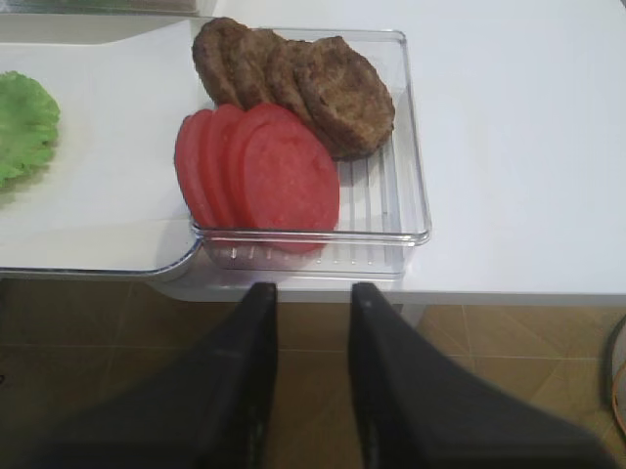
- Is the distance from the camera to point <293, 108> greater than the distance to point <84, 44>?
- no
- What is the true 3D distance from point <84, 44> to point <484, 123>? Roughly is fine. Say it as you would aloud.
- thirty-five centimetres
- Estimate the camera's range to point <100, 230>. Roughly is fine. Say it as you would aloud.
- thirty-one centimetres
